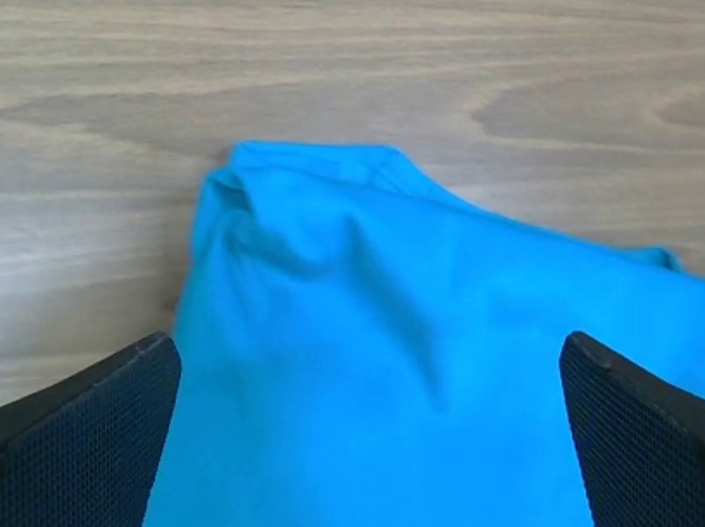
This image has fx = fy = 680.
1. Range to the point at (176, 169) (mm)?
259
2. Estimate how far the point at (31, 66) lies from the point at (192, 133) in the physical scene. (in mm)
59
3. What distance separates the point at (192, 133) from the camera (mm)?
262
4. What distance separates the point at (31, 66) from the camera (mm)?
244
